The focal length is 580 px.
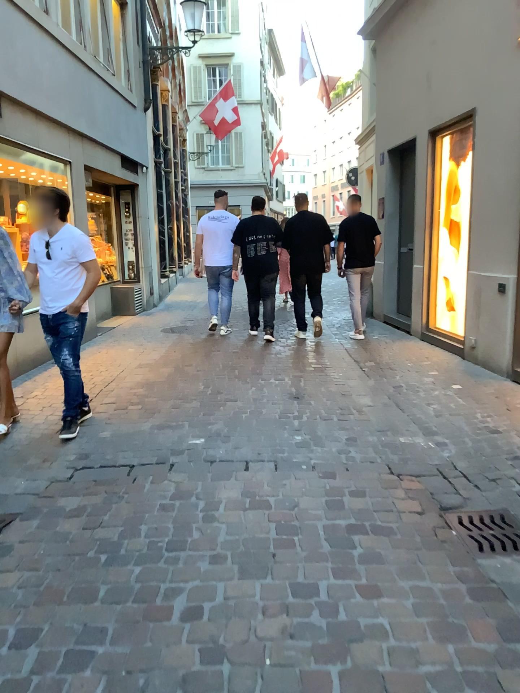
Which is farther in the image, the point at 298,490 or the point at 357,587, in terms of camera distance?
the point at 298,490

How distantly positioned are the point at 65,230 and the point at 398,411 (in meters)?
2.72

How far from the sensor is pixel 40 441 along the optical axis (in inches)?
153

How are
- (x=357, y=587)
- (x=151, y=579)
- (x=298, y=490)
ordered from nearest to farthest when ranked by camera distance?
(x=357, y=587)
(x=151, y=579)
(x=298, y=490)

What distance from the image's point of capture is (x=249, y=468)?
3252 millimetres

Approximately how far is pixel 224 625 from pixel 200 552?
1.57 ft

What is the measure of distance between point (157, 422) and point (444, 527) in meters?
2.17

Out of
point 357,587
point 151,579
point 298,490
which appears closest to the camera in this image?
point 357,587

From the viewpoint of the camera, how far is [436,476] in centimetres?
316

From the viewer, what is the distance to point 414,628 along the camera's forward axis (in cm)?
185

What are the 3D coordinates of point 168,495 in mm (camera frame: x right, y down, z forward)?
(-445, 766, 2832)

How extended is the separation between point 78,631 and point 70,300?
7.83ft

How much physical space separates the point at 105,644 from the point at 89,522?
33.2 inches

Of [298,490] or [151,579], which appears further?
[298,490]

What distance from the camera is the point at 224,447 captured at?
3.63m

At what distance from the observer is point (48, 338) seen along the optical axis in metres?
3.89

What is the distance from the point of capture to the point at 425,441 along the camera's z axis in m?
3.72

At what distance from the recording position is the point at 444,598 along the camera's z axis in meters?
2.04

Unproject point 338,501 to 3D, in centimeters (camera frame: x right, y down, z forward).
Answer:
(38, 78, 278)

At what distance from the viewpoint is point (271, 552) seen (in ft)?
7.91

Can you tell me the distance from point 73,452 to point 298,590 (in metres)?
1.94

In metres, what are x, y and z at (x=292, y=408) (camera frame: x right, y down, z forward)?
(0.26, 0.54, 4.43)
